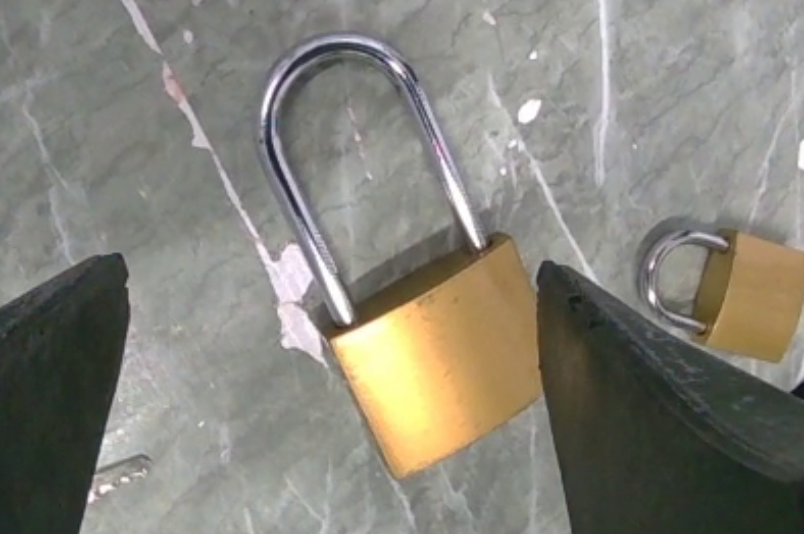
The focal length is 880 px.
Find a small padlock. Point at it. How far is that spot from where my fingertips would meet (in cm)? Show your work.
Where the fingertips would meet: at (328, 278), depth: about 14.9 cm
Small padlock: at (435, 341), depth: about 22.7 cm
Ahead = object depth - fingertip depth = 22.7 - 14.9 = 7.8 cm
Right of the fingertips: about 2.4 cm
Down from the fingertips: about 2.5 cm
Distance = sqrt(ahead^2 + right^2 + down^2) = sqrt(7.8^2 + 2.4^2 + 2.5^2) = 8.5 cm
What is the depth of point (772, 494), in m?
0.063
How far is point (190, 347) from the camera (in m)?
0.222
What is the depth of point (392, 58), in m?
0.219
